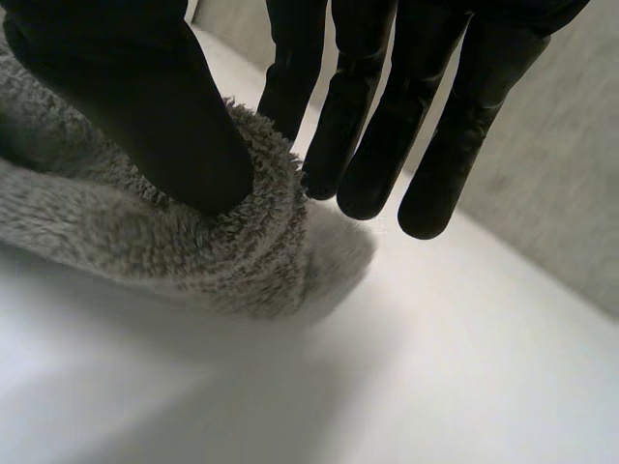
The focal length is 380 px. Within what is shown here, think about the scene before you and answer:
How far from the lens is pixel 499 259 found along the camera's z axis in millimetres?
529

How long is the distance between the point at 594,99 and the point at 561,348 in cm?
34.4

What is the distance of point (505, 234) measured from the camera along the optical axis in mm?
599

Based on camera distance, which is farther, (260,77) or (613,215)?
(260,77)

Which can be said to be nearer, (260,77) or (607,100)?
(607,100)

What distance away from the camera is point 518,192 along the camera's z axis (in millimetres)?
581

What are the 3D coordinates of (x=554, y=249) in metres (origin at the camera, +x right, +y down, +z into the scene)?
(0.370, 0.031, 0.563)

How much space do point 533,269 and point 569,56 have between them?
30.3cm

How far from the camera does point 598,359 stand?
1.397ft

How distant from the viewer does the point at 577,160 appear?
533mm

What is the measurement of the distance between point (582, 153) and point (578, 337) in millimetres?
257

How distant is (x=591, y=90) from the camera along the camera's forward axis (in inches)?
20.26

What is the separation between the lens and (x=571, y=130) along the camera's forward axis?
0.533 meters

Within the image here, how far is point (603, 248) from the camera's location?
1.738 feet

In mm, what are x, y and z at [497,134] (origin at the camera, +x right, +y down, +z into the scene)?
(296, -146, 586)

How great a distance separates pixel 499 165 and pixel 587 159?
112 millimetres

